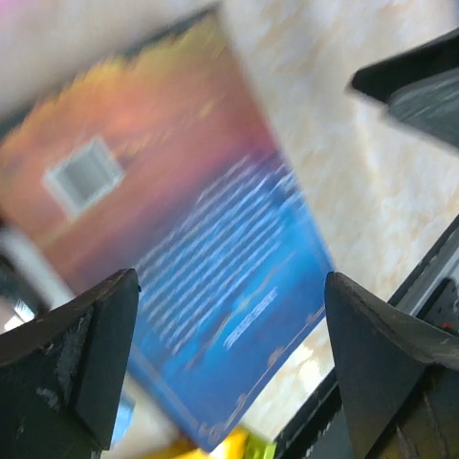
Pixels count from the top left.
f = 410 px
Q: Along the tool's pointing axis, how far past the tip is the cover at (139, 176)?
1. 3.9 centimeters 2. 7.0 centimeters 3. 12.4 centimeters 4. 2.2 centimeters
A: 2. 7.0 centimeters
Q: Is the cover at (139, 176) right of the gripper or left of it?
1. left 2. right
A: 1. left
